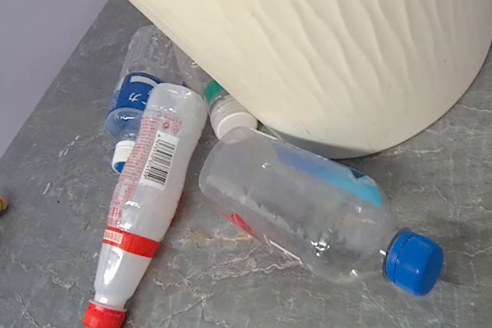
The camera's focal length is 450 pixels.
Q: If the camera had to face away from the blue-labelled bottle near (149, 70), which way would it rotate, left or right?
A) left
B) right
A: B
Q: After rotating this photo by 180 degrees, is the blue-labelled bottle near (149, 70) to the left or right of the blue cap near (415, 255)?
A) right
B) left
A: A
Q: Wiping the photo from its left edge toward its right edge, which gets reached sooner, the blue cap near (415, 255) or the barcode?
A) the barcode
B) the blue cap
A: A
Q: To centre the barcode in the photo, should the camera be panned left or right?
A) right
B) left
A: B
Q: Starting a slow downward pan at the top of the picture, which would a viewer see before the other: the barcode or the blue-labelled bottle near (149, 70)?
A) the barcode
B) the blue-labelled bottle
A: B
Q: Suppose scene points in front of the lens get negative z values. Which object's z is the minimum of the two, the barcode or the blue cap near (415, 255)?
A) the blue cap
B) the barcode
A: B
